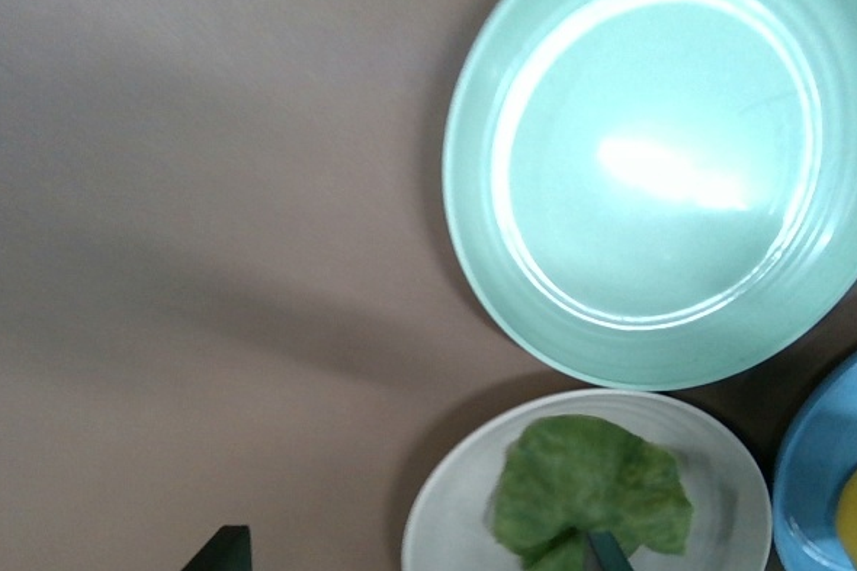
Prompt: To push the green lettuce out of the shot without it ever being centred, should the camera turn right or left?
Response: left

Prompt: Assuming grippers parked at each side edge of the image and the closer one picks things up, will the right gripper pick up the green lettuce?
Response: yes

